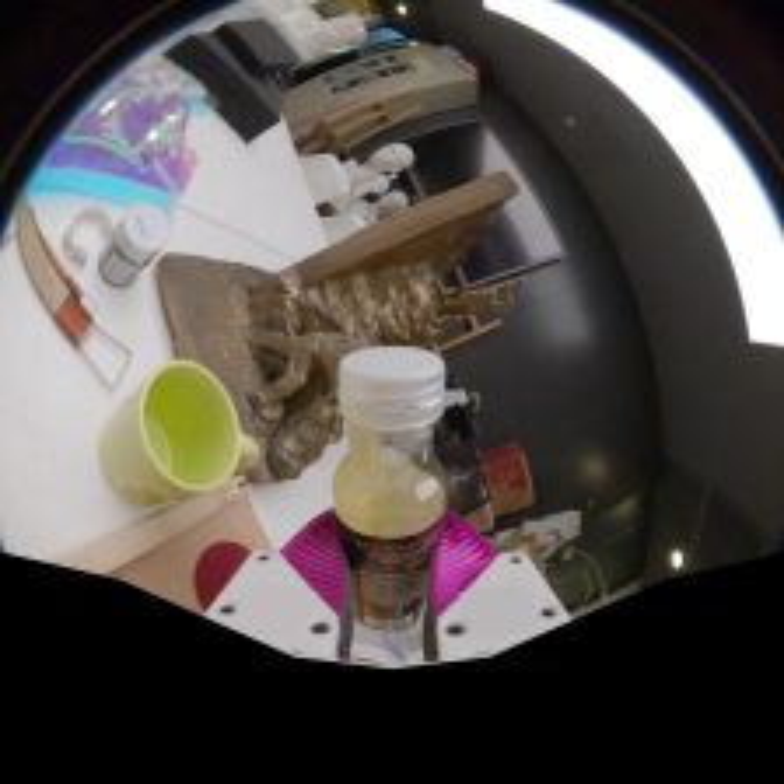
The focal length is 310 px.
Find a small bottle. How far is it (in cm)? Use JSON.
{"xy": [390, 488], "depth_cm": 10.0}
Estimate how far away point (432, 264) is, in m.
0.524
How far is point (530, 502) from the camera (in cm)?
185.3
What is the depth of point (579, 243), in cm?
192.0
